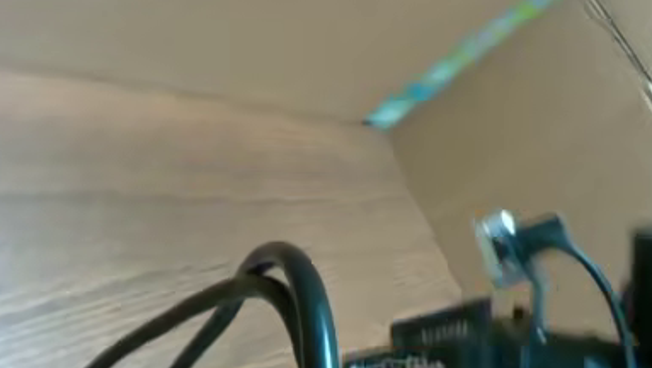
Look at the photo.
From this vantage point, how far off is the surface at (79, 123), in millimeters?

630

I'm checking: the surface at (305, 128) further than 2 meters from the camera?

No.

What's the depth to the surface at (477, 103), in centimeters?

100.4

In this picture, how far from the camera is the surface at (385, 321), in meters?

0.813

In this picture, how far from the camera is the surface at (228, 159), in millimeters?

769

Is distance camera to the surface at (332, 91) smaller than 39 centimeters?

No.

